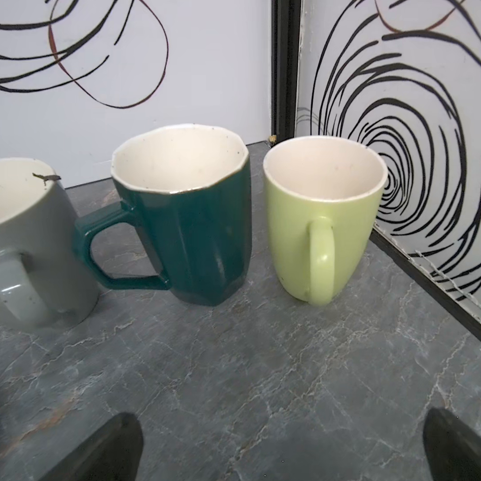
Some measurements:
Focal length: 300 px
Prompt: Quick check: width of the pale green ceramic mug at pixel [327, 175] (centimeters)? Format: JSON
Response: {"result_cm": 7.1}

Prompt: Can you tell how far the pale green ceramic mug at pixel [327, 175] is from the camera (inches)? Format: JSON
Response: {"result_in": 9.3}

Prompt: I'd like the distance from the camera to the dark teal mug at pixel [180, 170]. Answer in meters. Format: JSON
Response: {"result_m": 0.220}

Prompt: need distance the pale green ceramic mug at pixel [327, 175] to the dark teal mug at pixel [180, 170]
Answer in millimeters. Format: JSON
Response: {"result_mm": 113}

